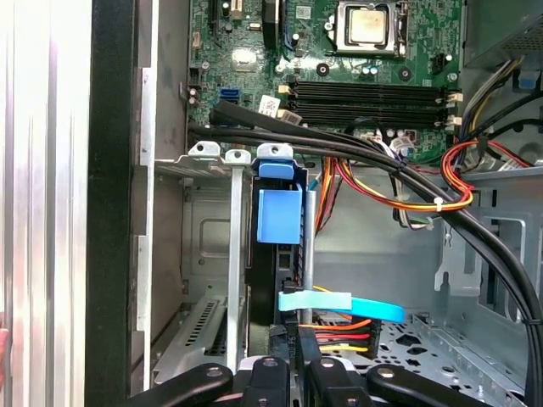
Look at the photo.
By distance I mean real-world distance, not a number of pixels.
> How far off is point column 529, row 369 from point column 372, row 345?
0.096 m
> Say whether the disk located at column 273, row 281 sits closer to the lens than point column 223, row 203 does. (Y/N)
Y
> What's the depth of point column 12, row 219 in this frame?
0.319 m
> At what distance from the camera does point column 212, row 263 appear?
0.319 m
